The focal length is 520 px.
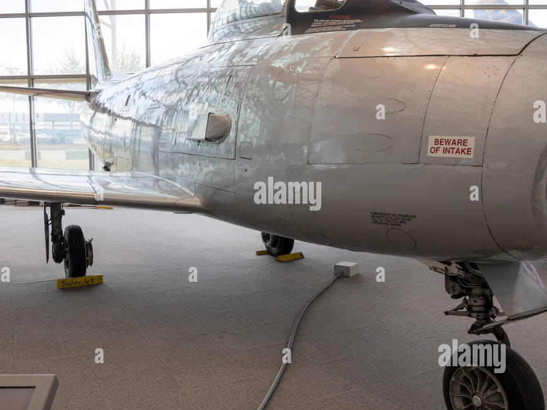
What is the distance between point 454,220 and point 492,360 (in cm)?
83

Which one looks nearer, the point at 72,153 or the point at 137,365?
the point at 137,365

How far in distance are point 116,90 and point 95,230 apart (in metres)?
4.11

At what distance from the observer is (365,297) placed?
5139 millimetres

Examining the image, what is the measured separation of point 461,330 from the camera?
4184mm

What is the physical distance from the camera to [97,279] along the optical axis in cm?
572

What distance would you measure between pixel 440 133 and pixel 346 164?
1.61ft

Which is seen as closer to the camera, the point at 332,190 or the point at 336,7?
the point at 332,190

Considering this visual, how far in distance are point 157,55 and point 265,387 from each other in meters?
12.3

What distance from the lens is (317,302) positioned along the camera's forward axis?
5007 millimetres

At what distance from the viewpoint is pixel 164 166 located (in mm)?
4376

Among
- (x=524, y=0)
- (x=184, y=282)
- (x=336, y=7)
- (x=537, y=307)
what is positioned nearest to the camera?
(x=537, y=307)

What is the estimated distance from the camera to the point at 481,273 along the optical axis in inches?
100

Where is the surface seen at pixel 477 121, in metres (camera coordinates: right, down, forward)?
(0.84, -0.34, 2.12)

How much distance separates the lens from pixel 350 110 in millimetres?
2528

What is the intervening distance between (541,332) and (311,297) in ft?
6.71

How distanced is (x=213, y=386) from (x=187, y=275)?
295 cm

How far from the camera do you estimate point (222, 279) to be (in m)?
5.92

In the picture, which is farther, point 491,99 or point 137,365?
point 137,365

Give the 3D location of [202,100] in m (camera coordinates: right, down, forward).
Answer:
(-0.50, -0.75, 3.77)

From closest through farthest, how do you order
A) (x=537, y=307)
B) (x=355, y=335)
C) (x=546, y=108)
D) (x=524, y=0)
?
(x=546, y=108) → (x=537, y=307) → (x=355, y=335) → (x=524, y=0)

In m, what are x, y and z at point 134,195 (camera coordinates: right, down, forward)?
(-1.06, -0.07, 4.03)

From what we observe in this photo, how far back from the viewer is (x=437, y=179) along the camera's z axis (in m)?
2.23
